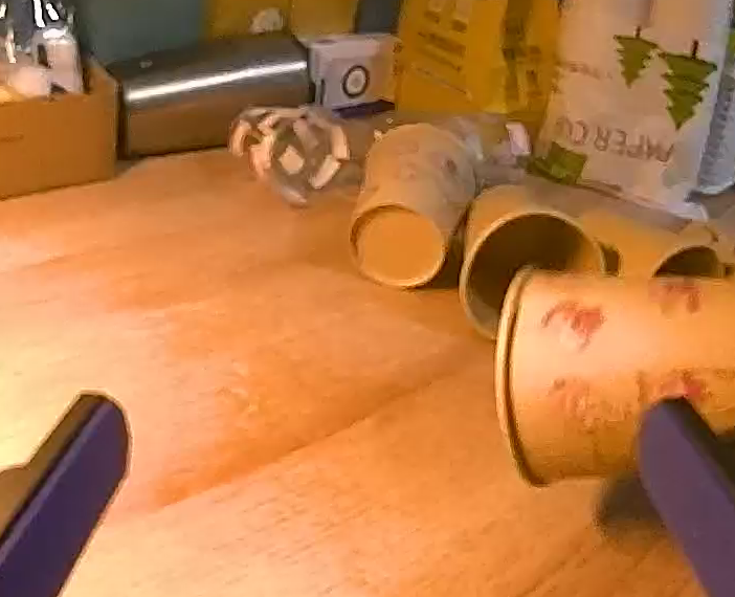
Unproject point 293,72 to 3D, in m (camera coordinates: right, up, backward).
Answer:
(-0.057, 0.172, -0.471)

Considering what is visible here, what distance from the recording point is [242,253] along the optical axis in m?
0.36

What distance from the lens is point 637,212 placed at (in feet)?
1.59

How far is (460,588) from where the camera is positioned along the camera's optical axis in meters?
0.20

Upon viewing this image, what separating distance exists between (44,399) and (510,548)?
7.45 inches

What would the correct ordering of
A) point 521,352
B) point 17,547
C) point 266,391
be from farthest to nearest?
point 266,391, point 521,352, point 17,547

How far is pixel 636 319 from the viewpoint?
0.17m

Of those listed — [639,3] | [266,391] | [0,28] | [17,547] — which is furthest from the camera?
[639,3]

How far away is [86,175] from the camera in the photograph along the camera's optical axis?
1.305 feet

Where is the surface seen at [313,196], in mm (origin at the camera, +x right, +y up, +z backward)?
(-37, 70, -436)

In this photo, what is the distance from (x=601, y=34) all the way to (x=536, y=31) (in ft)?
0.23

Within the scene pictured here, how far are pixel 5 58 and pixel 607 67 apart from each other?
443 millimetres

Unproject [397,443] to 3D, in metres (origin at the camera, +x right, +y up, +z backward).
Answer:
(0.012, -0.059, -0.256)

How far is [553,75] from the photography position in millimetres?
502

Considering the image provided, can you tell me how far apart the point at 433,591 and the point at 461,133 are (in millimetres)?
311

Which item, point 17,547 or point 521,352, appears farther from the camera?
point 521,352

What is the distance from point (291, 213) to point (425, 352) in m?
0.15

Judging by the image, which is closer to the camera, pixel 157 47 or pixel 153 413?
pixel 153 413

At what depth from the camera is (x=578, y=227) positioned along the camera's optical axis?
0.29 m

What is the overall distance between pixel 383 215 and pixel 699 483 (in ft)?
0.85

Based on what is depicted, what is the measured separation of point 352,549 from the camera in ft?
0.69

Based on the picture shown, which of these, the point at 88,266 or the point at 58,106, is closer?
the point at 88,266

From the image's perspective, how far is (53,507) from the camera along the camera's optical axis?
84 millimetres
